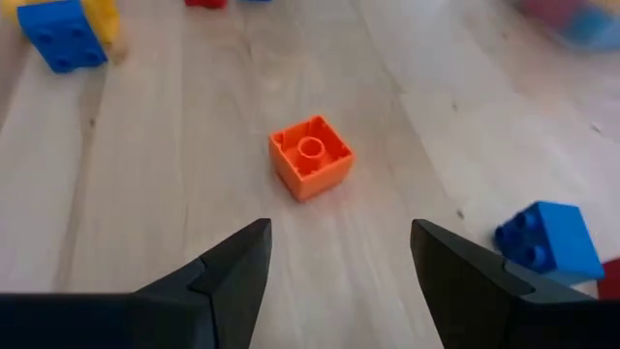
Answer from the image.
> Suppose wrapping paper unrolled sideways across the frame reached the orange block @ (311, 154) first and the blue block @ (52, 20) second. Which edge, left or right, did it start at?
right
> If the orange block @ (311, 154) slid steadily rightward across the picture while the blue block @ (52, 20) stayed put, would their side-to-side gap shrink at first?
no
> If paint floods the photo upward from the bottom, does the blue block @ (52, 20) stay clear of it longer than the orange block @ (311, 154)?
yes
